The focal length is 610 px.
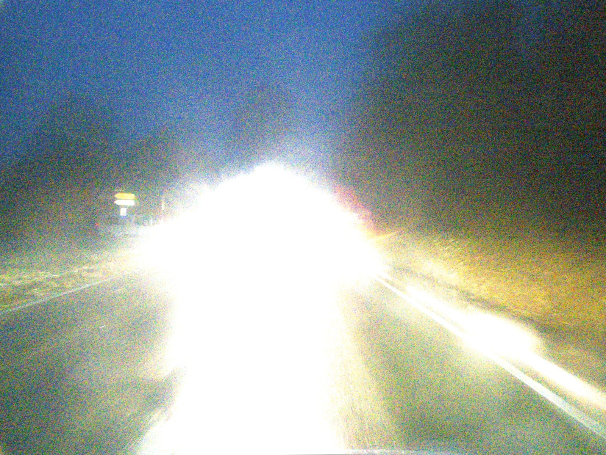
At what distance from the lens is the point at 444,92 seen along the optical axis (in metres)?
23.7

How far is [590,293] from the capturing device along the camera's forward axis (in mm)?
9554

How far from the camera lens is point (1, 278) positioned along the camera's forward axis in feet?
47.9

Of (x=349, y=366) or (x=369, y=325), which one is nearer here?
(x=349, y=366)

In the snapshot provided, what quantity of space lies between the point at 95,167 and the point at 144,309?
76.0 feet

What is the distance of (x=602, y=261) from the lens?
34.4 ft

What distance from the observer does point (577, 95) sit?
19.2 meters

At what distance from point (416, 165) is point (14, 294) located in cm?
2888

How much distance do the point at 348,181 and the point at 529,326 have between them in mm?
68265

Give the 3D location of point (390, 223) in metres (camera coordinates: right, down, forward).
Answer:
(6.73, -0.27, 46.77)

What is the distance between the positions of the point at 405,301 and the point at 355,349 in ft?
15.9

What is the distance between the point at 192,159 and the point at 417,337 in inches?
2856

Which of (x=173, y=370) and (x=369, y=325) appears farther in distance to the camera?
(x=369, y=325)

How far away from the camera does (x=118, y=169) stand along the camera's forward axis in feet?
106

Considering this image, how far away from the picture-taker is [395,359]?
715 cm

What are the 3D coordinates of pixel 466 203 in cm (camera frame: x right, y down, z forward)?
(736, -105, 2721)

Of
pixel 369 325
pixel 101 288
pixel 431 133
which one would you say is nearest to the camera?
pixel 369 325

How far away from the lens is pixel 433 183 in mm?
35155

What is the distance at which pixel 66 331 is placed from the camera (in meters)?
8.37

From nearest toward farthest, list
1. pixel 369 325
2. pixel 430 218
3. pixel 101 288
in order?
pixel 369 325, pixel 101 288, pixel 430 218

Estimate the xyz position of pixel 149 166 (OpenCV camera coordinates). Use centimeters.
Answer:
(-805, -306, 3253)

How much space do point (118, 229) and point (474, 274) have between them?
2767 centimetres
